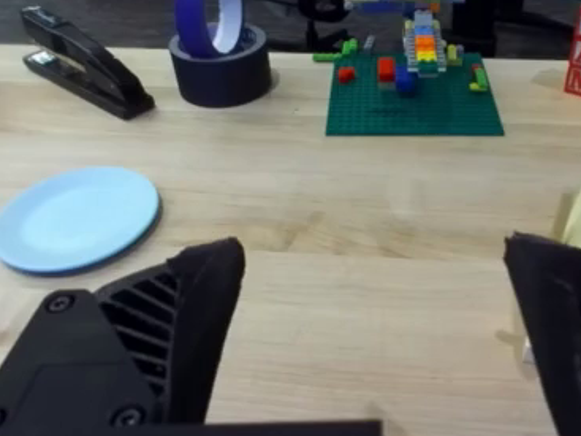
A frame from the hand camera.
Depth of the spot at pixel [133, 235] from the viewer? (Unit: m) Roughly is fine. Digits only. 0.43
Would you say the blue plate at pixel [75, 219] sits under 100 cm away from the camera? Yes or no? Yes.
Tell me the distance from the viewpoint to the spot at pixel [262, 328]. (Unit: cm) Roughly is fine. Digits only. 36
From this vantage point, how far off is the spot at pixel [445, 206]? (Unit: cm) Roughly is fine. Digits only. 43
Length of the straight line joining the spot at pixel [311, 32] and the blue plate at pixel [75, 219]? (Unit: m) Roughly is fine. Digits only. 1.72
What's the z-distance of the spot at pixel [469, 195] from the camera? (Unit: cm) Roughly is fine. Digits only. 44
